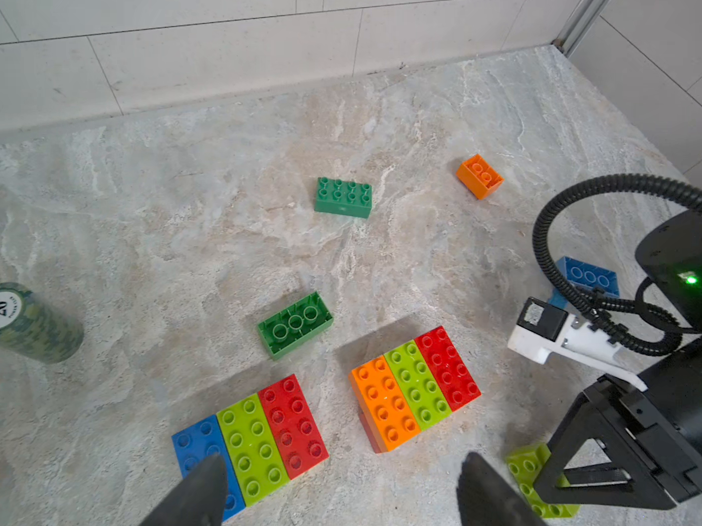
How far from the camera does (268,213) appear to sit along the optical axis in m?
0.37

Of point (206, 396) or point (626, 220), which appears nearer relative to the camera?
point (206, 396)

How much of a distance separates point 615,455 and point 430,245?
0.762 feet

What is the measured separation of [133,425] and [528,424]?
1.125ft

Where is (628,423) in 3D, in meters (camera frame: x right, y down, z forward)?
(0.180, 0.098, 0.218)

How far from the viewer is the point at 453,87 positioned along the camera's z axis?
53.6 cm

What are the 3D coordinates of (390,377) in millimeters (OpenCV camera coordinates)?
(31, 87, 268)

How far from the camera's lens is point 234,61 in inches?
17.19

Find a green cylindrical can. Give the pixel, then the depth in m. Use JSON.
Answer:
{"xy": [22, 323], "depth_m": 0.218}

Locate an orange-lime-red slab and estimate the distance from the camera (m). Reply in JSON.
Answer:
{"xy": [416, 388], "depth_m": 0.270}

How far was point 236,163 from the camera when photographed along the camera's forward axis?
15.49 inches

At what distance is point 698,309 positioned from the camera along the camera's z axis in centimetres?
19.7

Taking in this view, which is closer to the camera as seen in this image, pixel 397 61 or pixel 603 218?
pixel 603 218

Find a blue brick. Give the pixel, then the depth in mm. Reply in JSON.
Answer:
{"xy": [586, 275], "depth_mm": 384}

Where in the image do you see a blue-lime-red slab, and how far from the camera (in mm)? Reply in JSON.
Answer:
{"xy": [250, 442], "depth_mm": 234}

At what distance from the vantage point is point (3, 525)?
216 mm

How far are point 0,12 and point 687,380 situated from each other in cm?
61.3

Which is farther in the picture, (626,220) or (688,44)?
(688,44)

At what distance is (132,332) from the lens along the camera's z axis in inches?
11.34

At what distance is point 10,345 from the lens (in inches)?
8.75

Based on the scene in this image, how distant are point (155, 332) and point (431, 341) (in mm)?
243
